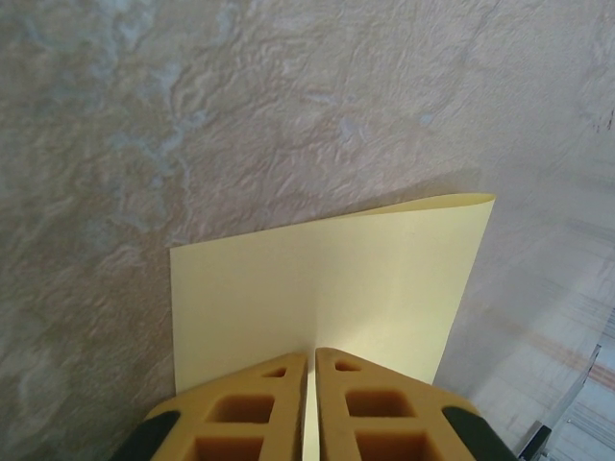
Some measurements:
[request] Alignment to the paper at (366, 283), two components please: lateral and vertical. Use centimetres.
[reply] 1.5 cm right and 1.7 cm up
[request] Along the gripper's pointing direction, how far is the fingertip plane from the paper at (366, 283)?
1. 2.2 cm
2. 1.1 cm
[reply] 2
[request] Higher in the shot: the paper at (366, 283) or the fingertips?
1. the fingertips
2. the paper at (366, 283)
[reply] 2
